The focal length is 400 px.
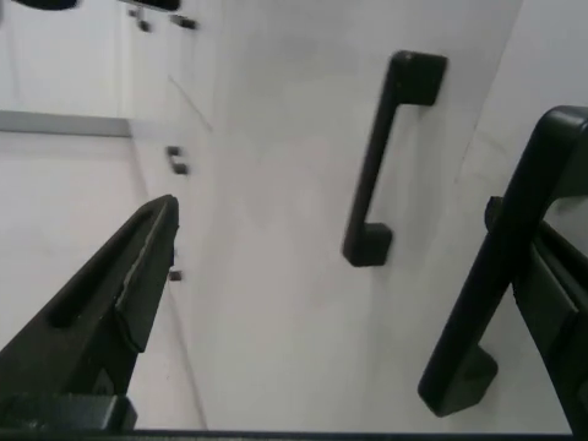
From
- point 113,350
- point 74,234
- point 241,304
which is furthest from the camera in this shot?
point 74,234

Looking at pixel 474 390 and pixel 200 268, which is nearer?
pixel 474 390

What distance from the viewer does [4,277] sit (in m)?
1.015

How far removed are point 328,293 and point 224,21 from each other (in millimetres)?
367

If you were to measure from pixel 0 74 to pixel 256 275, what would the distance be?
1.752 m

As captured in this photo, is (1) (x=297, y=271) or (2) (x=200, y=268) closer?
(1) (x=297, y=271)

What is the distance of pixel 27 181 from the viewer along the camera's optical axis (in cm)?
143.9

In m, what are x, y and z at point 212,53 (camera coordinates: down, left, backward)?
(-0.220, 0.107, -0.530)

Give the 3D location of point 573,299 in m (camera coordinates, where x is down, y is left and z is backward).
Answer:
(0.017, -0.059, -0.083)

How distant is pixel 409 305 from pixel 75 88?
1930mm

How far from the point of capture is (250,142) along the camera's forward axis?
0.402 metres

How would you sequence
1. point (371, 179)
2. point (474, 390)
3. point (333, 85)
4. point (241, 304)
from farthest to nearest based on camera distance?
point (241, 304) > point (333, 85) > point (371, 179) > point (474, 390)

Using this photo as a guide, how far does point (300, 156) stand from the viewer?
0.995ft

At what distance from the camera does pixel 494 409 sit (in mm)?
151

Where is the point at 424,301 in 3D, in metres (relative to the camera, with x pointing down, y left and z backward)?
(0.039, -0.062, -0.189)

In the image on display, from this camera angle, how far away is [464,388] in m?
0.137

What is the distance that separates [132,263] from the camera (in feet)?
0.317

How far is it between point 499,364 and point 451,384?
3.3 centimetres

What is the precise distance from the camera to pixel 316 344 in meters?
0.287

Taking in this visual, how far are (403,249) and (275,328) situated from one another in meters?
0.190

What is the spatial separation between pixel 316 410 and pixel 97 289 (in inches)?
9.67

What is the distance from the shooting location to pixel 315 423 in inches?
11.65

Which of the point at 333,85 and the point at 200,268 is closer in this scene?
the point at 333,85
